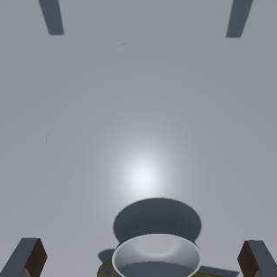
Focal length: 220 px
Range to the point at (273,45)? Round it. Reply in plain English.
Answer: Looks like 16 cm.
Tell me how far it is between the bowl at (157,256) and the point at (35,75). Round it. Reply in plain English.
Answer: approx 24 cm
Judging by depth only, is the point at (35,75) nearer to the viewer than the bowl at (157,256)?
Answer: Yes.
